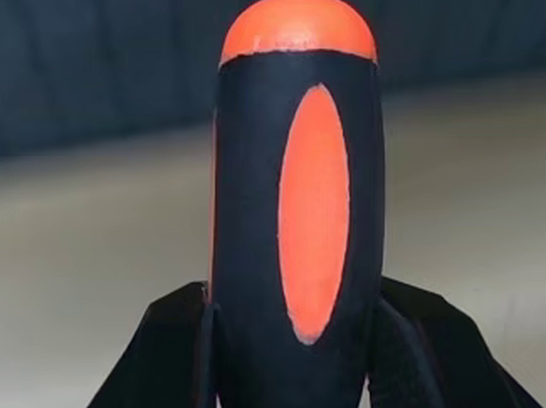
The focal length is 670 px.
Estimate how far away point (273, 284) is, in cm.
8.6
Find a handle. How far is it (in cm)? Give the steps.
Location: (298, 289)
Edges: (218, 310), (370, 314)
Span in the image = √((370 - 218)² + (314 - 310)²) = 152 px
True span ≈ 2.0 cm
Distance = focal length × true span / span in the image = 670 × 2.0 / 152 = 8.8 cm
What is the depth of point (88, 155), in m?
0.276
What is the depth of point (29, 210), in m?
0.279
